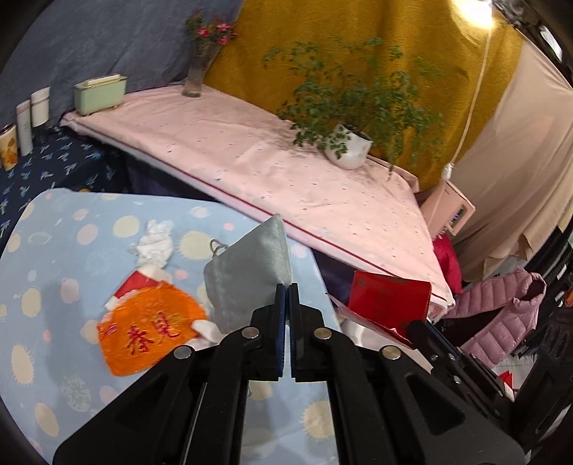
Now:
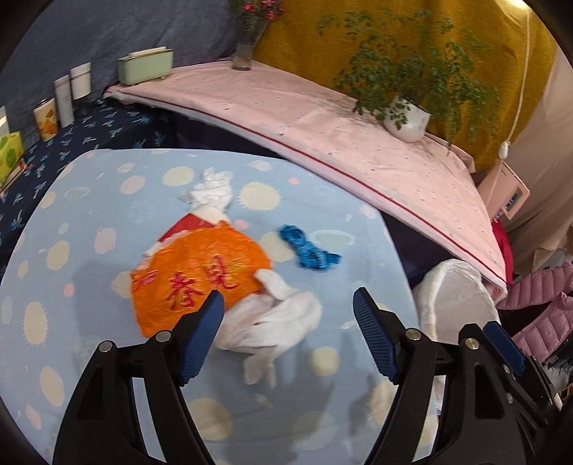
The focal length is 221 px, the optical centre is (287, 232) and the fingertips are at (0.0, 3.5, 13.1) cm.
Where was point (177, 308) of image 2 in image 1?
[136, 353]
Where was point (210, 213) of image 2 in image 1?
[153, 271]
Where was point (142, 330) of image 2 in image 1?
[112, 371]
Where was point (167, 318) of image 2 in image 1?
[129, 361]
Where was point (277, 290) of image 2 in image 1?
[212, 336]
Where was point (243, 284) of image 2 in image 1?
[184, 332]
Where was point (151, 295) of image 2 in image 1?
[115, 344]
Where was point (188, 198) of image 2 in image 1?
[135, 251]
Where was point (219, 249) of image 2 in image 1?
[162, 307]
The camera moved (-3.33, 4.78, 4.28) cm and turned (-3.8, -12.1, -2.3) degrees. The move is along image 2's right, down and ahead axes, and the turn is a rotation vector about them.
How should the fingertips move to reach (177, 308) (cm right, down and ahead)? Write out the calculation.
In image 1: (136, 353)
Lens distortion: too large to triangulate
Depth by eye ≈ 16.8 cm
Right of the camera ≈ -9.6 cm
Down from the camera ≈ 6.7 cm
From the fingertips = (right, down, depth) - fingertips = (-9.6, 6.7, 16.8) - (0.0, 3.5, 13.1) = (-9.6, 3.2, 3.7) cm
Between the fingers? no
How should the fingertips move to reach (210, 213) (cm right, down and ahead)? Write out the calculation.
In image 1: (153, 271)
Lens distortion: too large to triangulate
Depth by eye ≈ 23.2 cm
Right of the camera ≈ -8.5 cm
Down from the camera ≈ -2.0 cm
From the fingertips = (right, down, depth) - fingertips = (-8.5, -2.0, 23.2) - (0.0, 3.5, 13.1) = (-8.5, -5.5, 10.1) cm
Between the fingers? no
